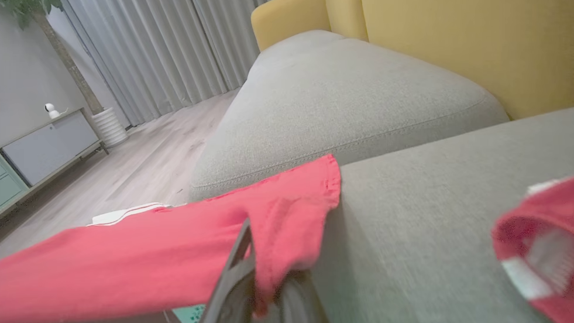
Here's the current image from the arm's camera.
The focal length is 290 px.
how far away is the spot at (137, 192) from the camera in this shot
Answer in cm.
Its depth is about 156.1 cm.
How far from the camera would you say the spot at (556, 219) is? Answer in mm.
118 mm.
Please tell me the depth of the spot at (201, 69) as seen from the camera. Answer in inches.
Depth: 139.0 in.
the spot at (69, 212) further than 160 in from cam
No.
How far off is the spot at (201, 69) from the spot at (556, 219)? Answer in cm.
376.2 cm or so.
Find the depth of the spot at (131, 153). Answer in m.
Somewhere near 2.476 m.
